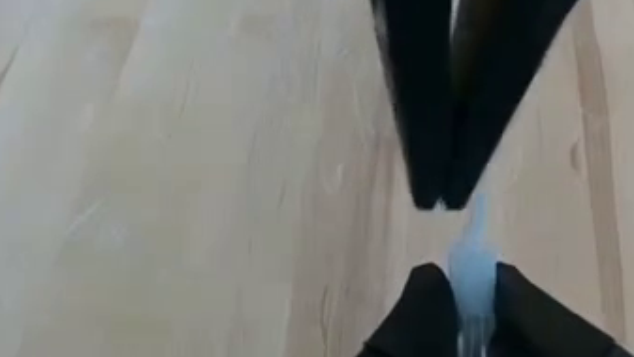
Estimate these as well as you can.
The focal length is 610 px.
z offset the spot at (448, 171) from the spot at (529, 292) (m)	0.03
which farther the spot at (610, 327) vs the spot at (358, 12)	spot at (358, 12)
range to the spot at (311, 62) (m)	0.30
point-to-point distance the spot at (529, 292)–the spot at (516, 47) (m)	0.04
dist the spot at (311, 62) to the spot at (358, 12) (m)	0.04
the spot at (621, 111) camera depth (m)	0.31
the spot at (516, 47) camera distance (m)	0.11
